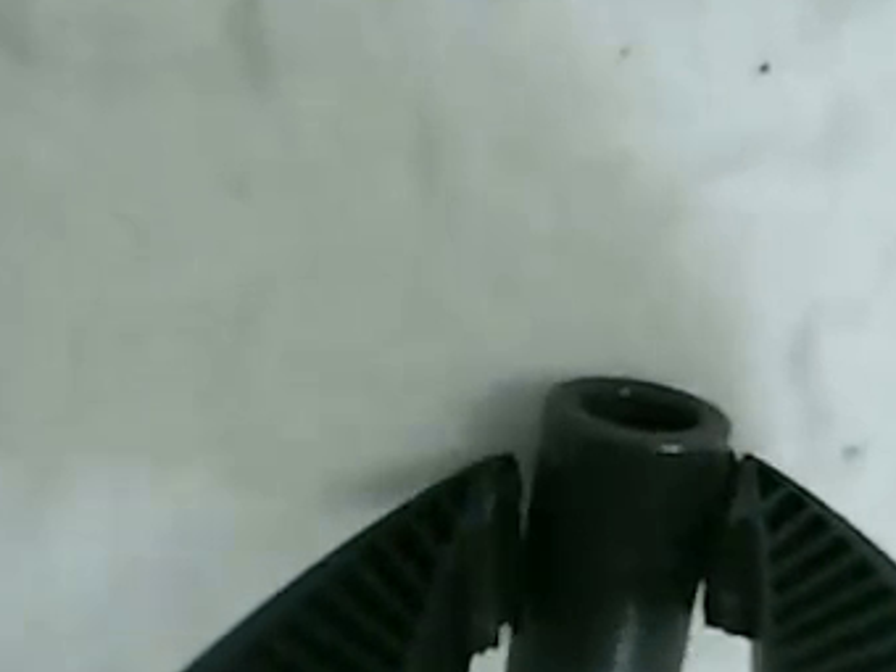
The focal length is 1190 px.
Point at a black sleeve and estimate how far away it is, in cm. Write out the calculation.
Pixel: (612, 631)
Edges: (522, 555), (702, 584)
Size in pixels = sqrt((702 - 522)^2 + (584 - 555)^2) = 182 px
Physical size ≈ 1.8 cm
Depth = focal length * physical size / size in pixels = 1190 * 1.8 / 182 = 11.8 cm
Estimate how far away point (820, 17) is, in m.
0.110
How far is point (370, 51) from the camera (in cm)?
11.0
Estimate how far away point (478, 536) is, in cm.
11.1
